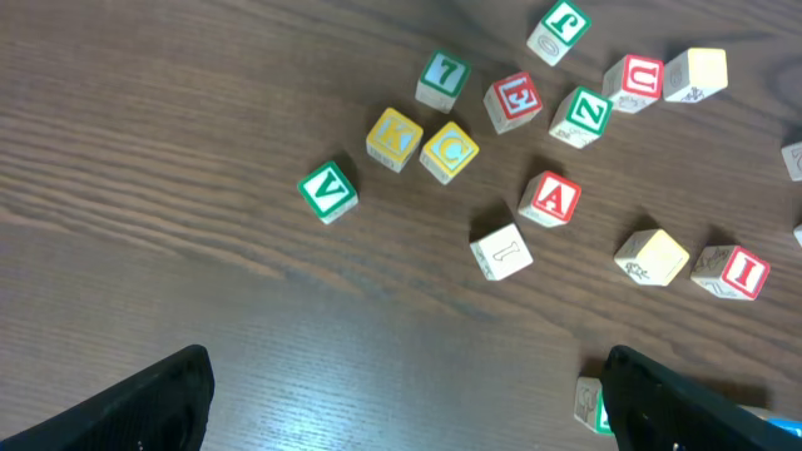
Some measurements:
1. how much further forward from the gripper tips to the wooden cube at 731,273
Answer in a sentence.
Depth-wise, along the approach, the wooden cube at 731,273 lies in front of the fingers by 17.4 centimetres.
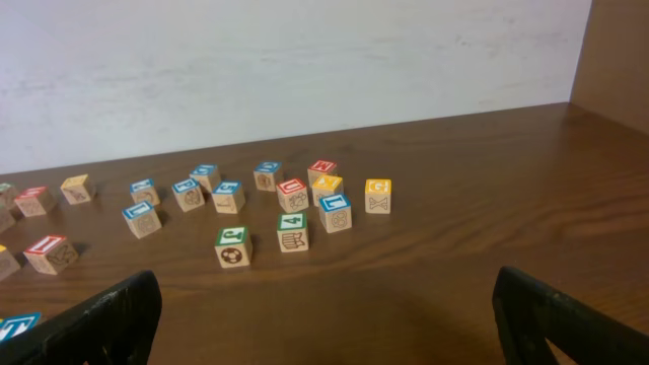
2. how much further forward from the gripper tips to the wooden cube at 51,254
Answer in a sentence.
Depth-wise, along the approach, the wooden cube at 51,254 lies in front of the fingers by 20.9 centimetres.
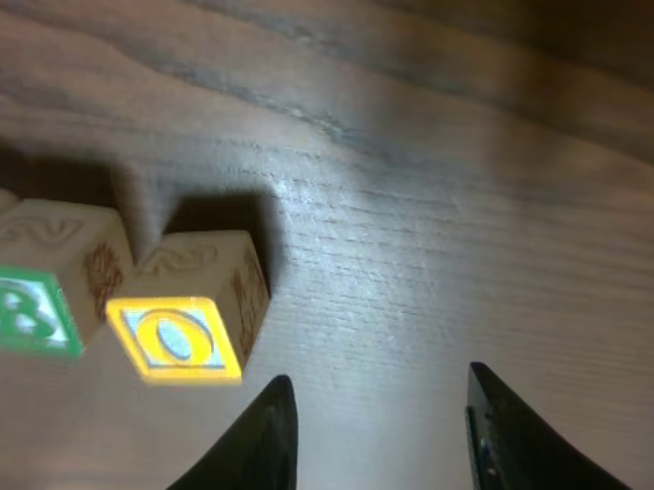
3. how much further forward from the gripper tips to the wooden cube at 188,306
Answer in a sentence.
Depth-wise, along the approach, the wooden cube at 188,306 lies in front of the fingers by 1.7 centimetres.
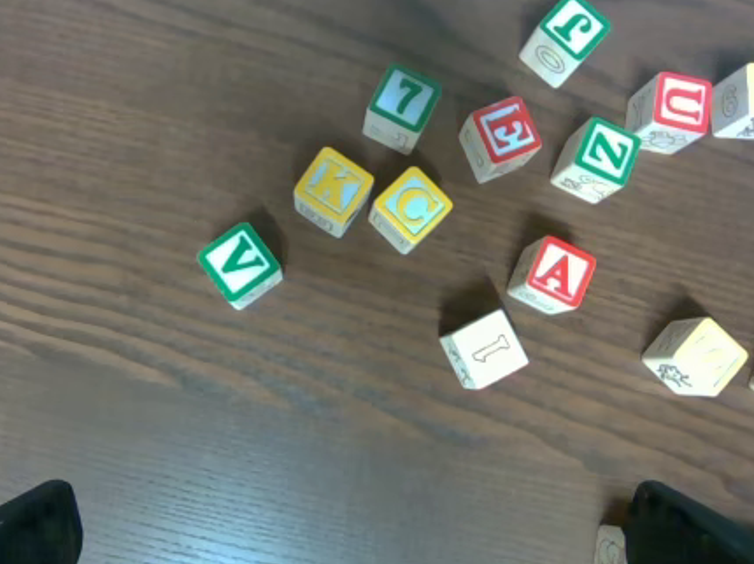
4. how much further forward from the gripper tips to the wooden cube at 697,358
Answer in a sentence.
Depth-wise, along the approach, the wooden cube at 697,358 lies in front of the fingers by 17.6 centimetres.
